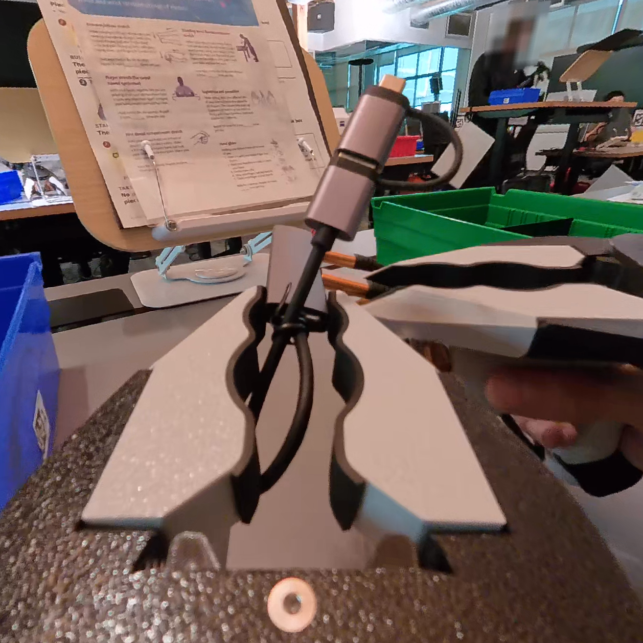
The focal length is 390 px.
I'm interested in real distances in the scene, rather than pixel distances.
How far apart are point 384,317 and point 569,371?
2.90 inches

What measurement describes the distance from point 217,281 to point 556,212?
1.484 ft

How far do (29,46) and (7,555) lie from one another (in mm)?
476

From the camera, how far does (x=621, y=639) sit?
5.2cm

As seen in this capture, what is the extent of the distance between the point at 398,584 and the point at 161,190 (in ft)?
1.349

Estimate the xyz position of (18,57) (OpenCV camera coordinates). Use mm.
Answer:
(-950, -821, 1198)

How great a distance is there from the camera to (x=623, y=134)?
4.270 meters

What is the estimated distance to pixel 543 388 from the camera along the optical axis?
156mm

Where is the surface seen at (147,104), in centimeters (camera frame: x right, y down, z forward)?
(-18.3, -22.5, 40.7)

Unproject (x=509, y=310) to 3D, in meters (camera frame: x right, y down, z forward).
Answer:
(0.063, -0.003, 0.138)

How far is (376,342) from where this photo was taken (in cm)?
10.7

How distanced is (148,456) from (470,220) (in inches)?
24.83

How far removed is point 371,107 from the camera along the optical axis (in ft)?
0.417

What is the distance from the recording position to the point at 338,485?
0.245ft

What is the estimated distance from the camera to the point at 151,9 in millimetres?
424

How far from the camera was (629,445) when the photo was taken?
0.578 ft

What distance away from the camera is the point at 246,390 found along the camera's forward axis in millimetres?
106
